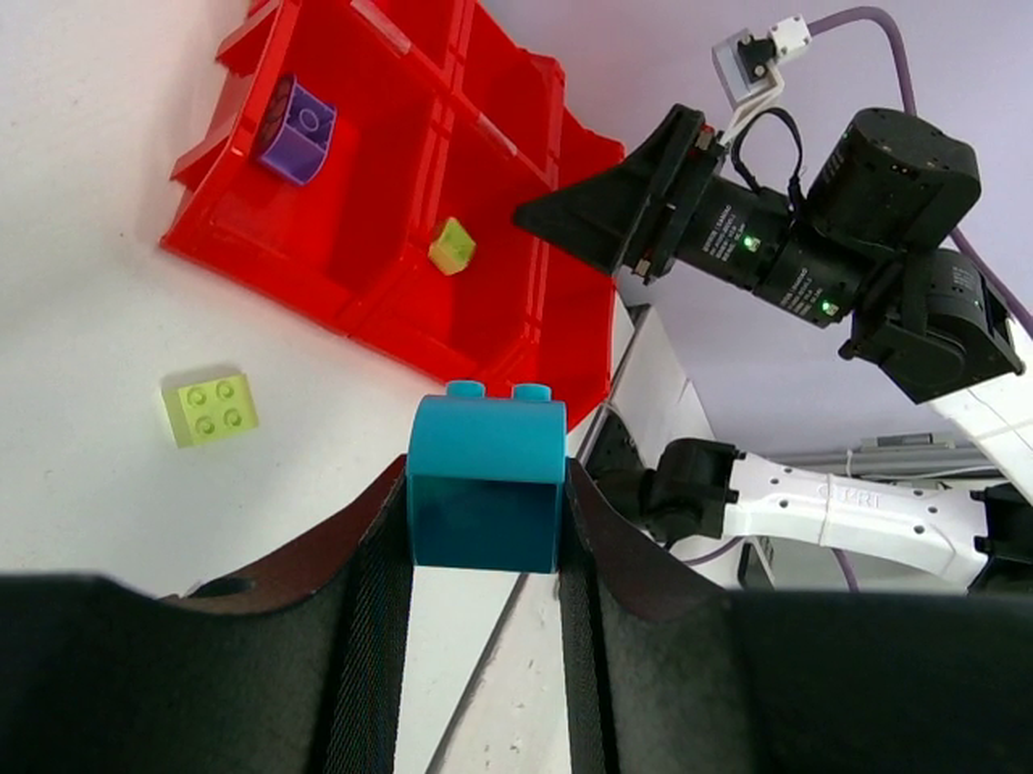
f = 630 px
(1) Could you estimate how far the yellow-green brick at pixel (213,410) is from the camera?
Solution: approximately 0.339 meters
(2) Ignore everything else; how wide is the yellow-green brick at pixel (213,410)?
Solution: approximately 0.031 meters
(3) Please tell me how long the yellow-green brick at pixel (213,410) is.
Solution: approximately 0.044 meters
